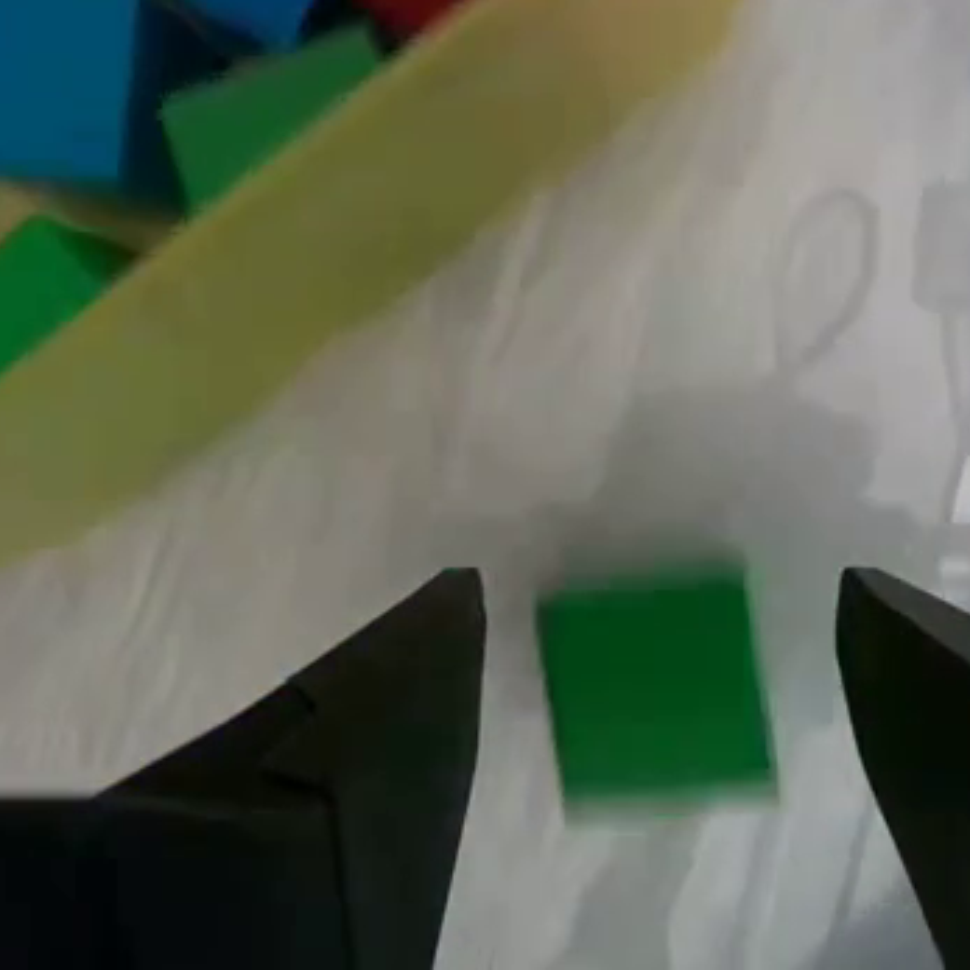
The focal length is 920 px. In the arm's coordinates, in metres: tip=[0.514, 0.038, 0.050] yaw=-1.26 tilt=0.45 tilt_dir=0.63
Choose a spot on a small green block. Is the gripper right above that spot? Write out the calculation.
Small green block: at (647, 683)
Where the gripper would land: (656, 609)
Error right in the image ~ -0.001 m
Error up in the image ~ -0.010 m
Image right, in the arm's axes = (cos(yaw), sin(yaw)) = (cos(-1.26), sin(-1.26)) = (0.306, -0.952)
Image up, in the arm's axes = (-sin(yaw), cos(yaw)) = (0.952, 0.306)
Move = error right * image right + error up * image up = -0.001 * (0.306, -0.952) + (-0.010) * (0.952, 0.306) = (-0.010, -0.002) m
New position = tip + move = (0.514, 0.038) + (-0.010, -0.002) = (0.504, 0.036) m
Length of the move = sqrt((-0.010)**2 + (-0.002)**2) = 0.010 m
Lined up (within 0.02 m)? 0.010 < 0.02, so yes
